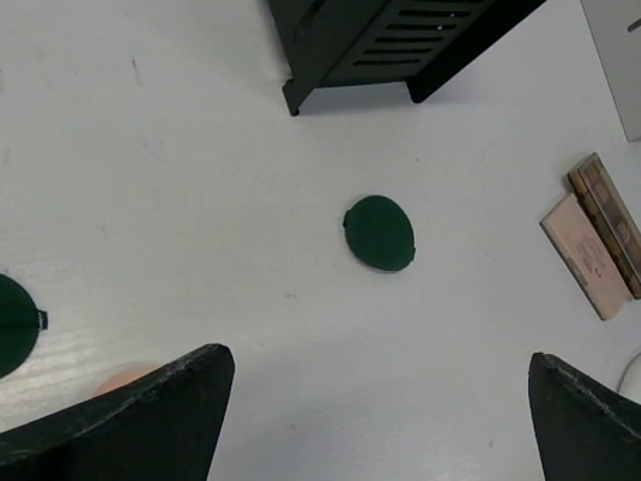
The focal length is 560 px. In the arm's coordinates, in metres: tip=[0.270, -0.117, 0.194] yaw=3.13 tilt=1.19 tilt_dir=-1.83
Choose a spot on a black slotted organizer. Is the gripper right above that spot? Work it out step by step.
Black slotted organizer: pixel (359, 20)
Where the gripper would land: (214, 398)
Offset right in the picture ~ 0.029 m
Offset up in the picture ~ 0.179 m
Picture right, in the arm's axes = (cos(yaw), sin(yaw)) = (cos(3.13), sin(3.13)) = (-1.000, 0.012)
Picture up, in the arm's axes = (-sin(yaw), cos(yaw)) = (-0.012, -1.000)
Move = offset right * picture right + offset up * picture up = 0.029 * (-1.000, 0.012) + 0.179 * (-0.012, -1.000) = (-0.031, -0.179) m
New position = tip + move = (0.270, -0.117) + (-0.031, -0.179) = (0.239, -0.296) m
Length of the move = sqrt((-0.031)**2 + (-0.179)**2) = 0.182 m
Lined up (within 0.02 m)? 0.182 >= 0.02, so no
